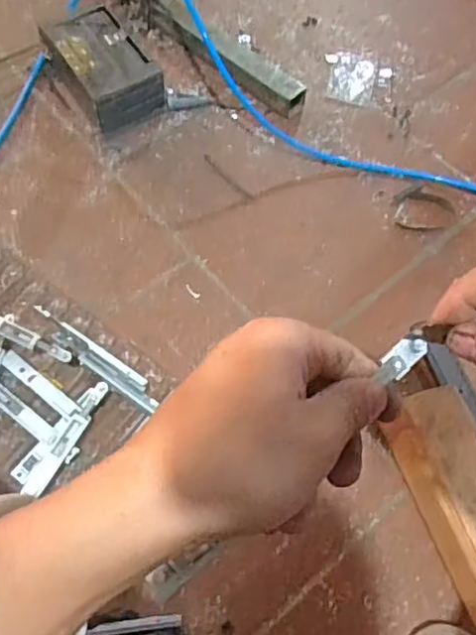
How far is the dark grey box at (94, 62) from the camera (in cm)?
98.1
